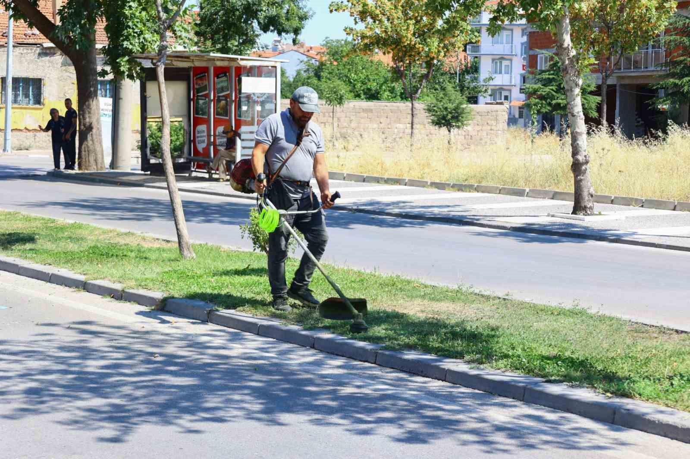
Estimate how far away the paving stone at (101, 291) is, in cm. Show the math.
Edges: (85, 283), (122, 292)
Actual size ~ 37.9 cm
Apparent size = sqrt((122 - 85)**2 + (292 - 283)**2) = 38 px
Focal length ~ 940 px
Distance = focal length * actual size / apparent size = 940 * 37.9 / 38 = 937.5 cm
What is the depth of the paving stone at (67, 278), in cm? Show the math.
Edges: (50, 274), (84, 282)
Actual size ~ 36.2 cm
Apparent size = sqrt((84 - 50)**2 + (282 - 274)**2) = 35 px
Distance = focal length * actual size / apparent size = 940 * 36.2 / 35 = 972.2 cm
